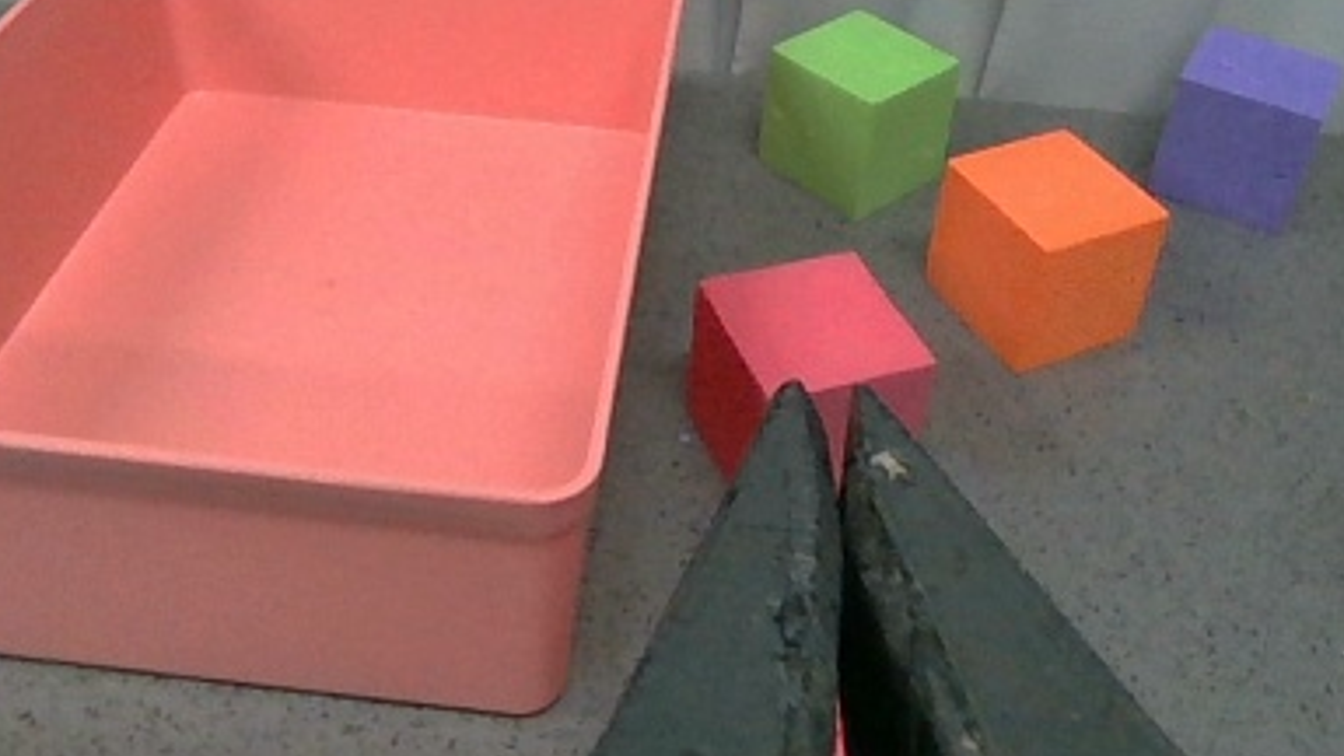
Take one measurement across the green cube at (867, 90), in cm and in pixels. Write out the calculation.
True size ≈ 8.3 cm
Opposite edges: (816, 193), (898, 30)
Size in the image = sqrt((898 - 816)^2 + (193 - 30)^2) = 182 px
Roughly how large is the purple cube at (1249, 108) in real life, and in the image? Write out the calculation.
True size ≈ 8.4 cm
Opposite edges: (1215, 212), (1273, 39)
Size in the image = sqrt((1273 - 1215)^2 + (212 - 39)^2) = 182 px
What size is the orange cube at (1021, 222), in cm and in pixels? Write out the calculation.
True size ≈ 9.9 cm
Opposite edges: (958, 159), (1132, 332)
Size in the image = sqrt((1132 - 958)^2 + (332 - 159)^2) = 245 px
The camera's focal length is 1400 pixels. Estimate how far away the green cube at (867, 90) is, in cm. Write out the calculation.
Distance from the camera = focal length * true size / size in the image = 1400 * 8.3 / 182 = 63.8 cm
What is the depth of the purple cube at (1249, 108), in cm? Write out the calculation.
Distance from the camera = focal length * true size / size in the image = 1400 * 8.4 / 182 = 64.6 cm
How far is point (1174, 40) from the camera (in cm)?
68.3
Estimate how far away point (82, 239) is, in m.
0.569
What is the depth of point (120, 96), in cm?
60.0
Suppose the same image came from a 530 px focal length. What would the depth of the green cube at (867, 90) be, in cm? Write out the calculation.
Distance from the camera = focal length * true size / size in the image = 530 * 8.3 / 182 = 24.2 cm
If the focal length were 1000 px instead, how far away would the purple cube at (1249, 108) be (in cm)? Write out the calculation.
Distance from the camera = focal length * true size / size in the image = 1000 * 8.4 / 182 = 46.2 cm
